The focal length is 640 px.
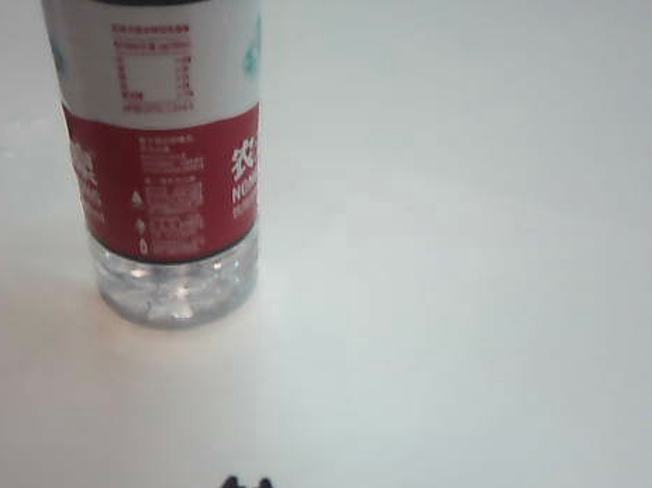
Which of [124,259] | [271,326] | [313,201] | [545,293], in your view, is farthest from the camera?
[313,201]

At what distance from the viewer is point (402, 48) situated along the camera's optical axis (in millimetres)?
442

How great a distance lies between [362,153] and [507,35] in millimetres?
198

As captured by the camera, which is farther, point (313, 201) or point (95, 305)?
point (313, 201)

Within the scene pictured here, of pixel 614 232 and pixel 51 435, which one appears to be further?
pixel 614 232

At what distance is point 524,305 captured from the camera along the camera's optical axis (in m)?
0.27

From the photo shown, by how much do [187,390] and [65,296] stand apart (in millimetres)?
68

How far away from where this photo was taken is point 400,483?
20.5cm

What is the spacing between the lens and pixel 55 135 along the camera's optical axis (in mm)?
332

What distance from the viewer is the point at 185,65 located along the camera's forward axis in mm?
171

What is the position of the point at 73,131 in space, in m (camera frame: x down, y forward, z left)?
(-0.034, 0.191, 0.076)

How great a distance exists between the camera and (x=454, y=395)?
232mm

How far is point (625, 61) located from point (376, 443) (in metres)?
0.36

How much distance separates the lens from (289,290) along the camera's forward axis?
0.26 meters

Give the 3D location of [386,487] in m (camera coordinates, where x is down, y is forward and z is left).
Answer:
(0.077, 0.203, -0.019)

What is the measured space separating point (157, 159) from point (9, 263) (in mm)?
114

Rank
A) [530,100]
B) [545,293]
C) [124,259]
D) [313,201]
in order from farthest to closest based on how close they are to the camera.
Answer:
1. [530,100]
2. [313,201]
3. [545,293]
4. [124,259]

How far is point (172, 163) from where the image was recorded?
19.0 centimetres

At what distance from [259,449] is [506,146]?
229 millimetres

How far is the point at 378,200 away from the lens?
0.31m

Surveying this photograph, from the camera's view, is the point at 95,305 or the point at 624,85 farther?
the point at 624,85

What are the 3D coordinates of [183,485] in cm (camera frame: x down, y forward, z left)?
(7.5, 19.7, 4.4)

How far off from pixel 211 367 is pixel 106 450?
0.149ft
